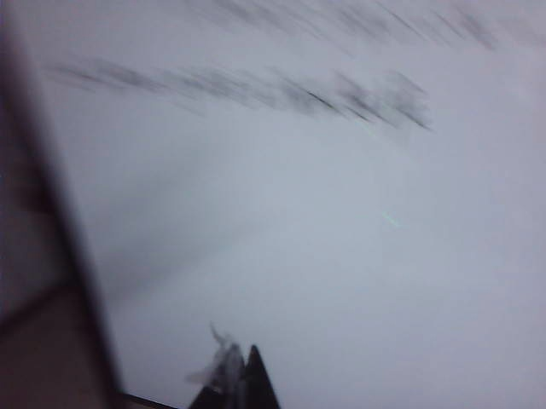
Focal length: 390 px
How far from the camera would you say the spot at pixel (342, 166) is? (in mm) Use a full sentence. The distance between the camera and the spot at pixel (342, 166) comes out to 358 mm.
If I'm looking through this camera, how far away is the spot at pixel (467, 259)? (in mm) Use a full sentence. The spot at pixel (467, 259) lies at roughly 359 mm from the camera.
Under 180 mm from the camera, the spot at pixel (344, 102)? no
Which is nearer in depth, the spot at pixel (380, 165) or the spot at pixel (108, 204)? Use a full sentence. Depth-wise, of the spot at pixel (380, 165) and the spot at pixel (108, 204), the nearer is the spot at pixel (380, 165).
What's the depth to the spot at pixel (262, 113)? (in mm) Use a full sentence. Seen from the camera, the spot at pixel (262, 113) lies at a depth of 358 mm.
Quick one: depth of the spot at pixel (453, 322)? (in mm) Use a full sentence. From the lens, the spot at pixel (453, 322) is about 398 mm away.
